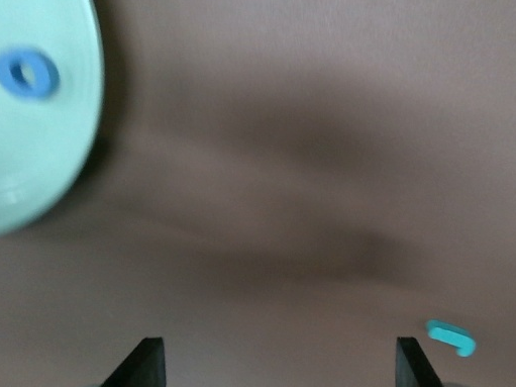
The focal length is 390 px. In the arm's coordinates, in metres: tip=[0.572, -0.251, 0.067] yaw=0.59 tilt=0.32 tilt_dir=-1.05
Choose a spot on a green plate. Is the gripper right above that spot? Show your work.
Green plate: at (20, 172)
Where the gripper would land: (291, 253)
Offset right in the picture ≈ -0.139 m
Offset up in the picture ≈ 0.056 m
Picture right, in the arm's axes = (cos(yaw), sin(yaw)) = (cos(0.59), sin(0.59)) = (0.831, 0.556)
Picture up, in the arm's axes = (-sin(yaw), cos(yaw)) = (-0.556, 0.831)
Move = offset right · picture right + offset up · picture up = -0.139 · (0.831, 0.556) + 0.056 · (-0.556, 0.831) = (-0.147, -0.031) m
New position = tip + move = (0.572, -0.251) + (-0.147, -0.031) = (0.425, -0.282) m
Length of the move = √((-0.147)² + (-0.031)²) = 0.150 m
Lined up (within 0.02 m)? 0.150 ≥ 0.02, so no
